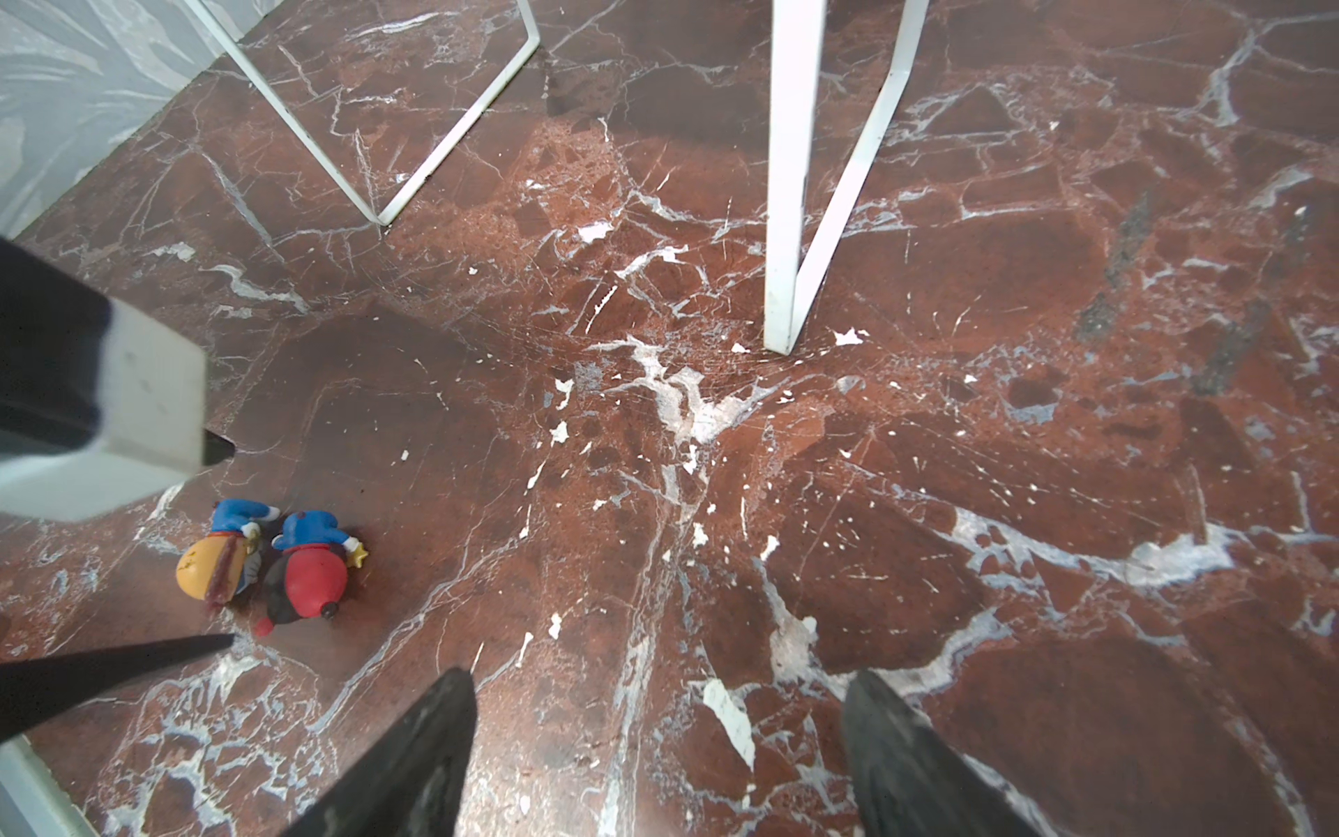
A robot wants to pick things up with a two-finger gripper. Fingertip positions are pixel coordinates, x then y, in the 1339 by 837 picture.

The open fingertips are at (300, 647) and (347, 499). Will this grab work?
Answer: Yes

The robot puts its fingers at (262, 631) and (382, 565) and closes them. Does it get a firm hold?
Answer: Yes

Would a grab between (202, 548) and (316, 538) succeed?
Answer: No

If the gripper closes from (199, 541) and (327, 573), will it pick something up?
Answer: No

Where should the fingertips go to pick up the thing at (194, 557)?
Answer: [[217, 640], [278, 482]]

